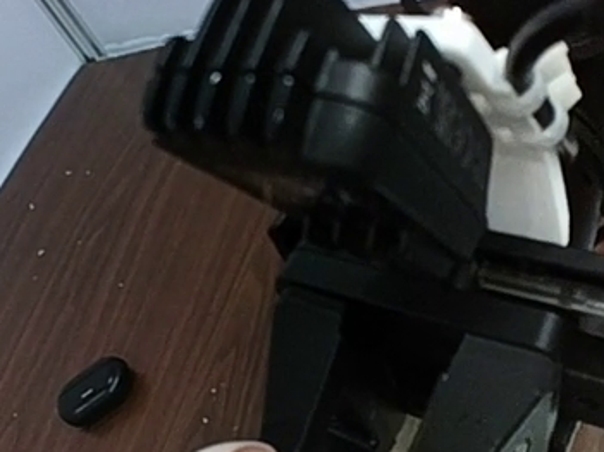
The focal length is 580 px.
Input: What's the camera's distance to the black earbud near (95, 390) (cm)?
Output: around 39.3 centimeters
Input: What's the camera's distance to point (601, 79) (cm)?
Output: around 16.0 centimeters
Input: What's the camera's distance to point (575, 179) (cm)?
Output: around 14.5 centimeters
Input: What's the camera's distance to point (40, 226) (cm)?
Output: around 58.7 centimeters
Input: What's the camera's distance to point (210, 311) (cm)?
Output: around 42.8 centimeters
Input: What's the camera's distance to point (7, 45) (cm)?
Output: around 70.9 centimeters
